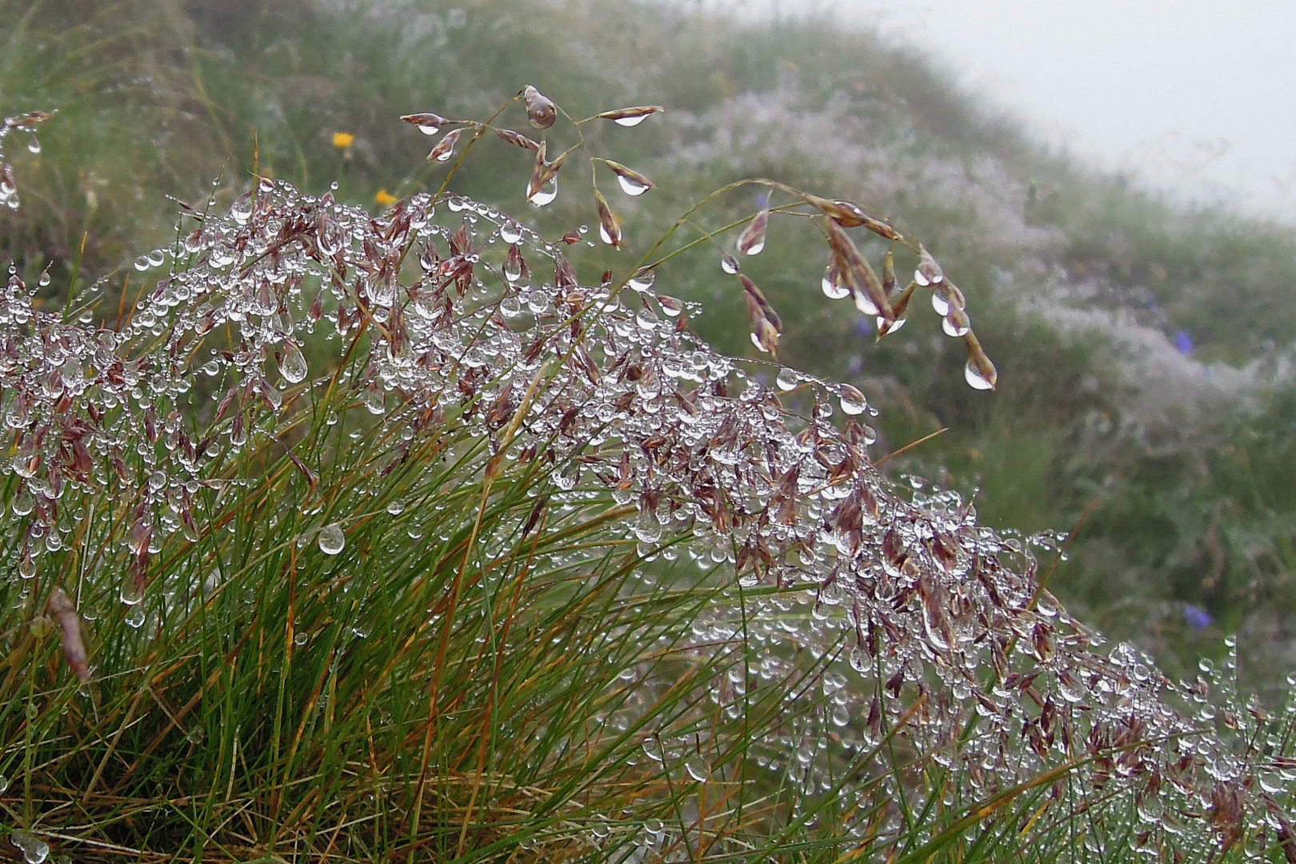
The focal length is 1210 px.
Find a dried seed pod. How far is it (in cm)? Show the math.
Location: (858, 272)
Edges: (825, 219), (888, 322)
Size in pixels = √((888 − 825)² + (322 − 219)²) = 121 px
True size ≈ 1.0 cm
Depth = focal length × true size / size in pixels = 1210 × 1.0 / 121 = 10.0 cm
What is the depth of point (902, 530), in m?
0.124
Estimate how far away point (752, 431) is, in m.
0.126
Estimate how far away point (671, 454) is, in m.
0.129
